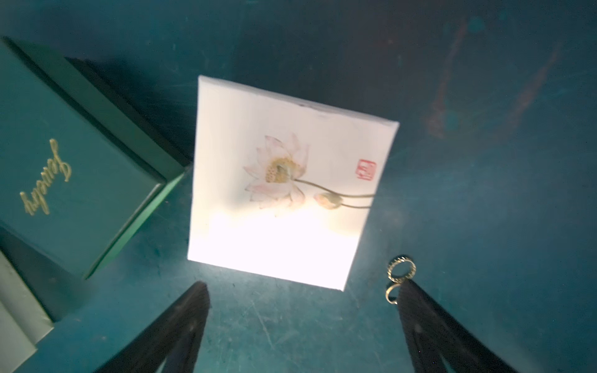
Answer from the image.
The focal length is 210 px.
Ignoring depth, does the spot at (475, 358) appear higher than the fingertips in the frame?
no

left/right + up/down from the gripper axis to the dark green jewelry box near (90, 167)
10.0 cm left and 4.8 cm up

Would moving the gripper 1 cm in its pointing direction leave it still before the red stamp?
yes

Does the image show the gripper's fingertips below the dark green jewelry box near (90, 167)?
yes

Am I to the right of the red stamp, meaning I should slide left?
no

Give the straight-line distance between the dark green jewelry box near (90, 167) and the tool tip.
11.5 cm

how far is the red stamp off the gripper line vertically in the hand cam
5.0 cm up

